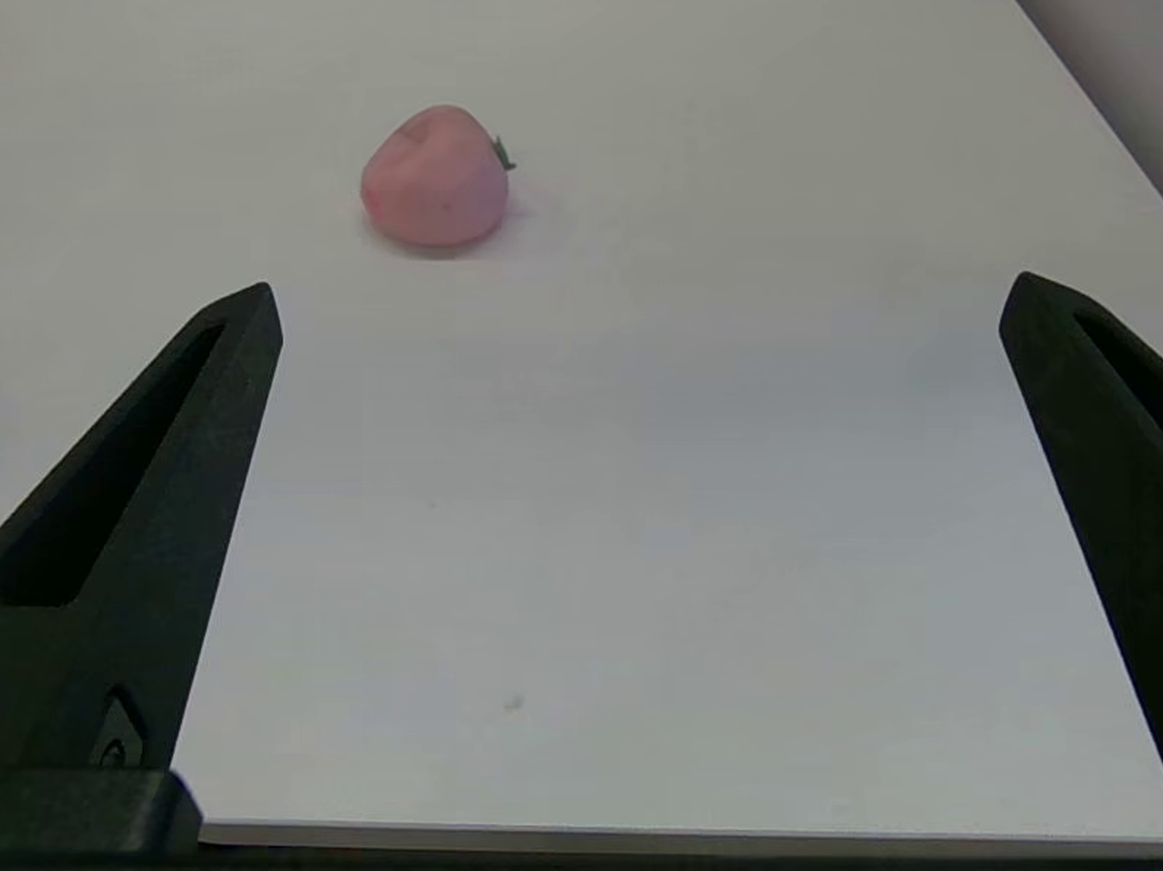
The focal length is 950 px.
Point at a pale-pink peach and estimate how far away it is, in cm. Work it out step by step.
Pixel: (436, 186)
Edges: (389, 235), (488, 135)
Apparent span = √((488 − 389)² + (235 − 135)²) = 141 px
Real span ≈ 6.2 cm
Depth = focal length × real span ÷ apparent span = 950 × 6.2 ÷ 141 = 41.8 cm
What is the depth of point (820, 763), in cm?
24.9
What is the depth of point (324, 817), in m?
0.24
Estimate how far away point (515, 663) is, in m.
0.27
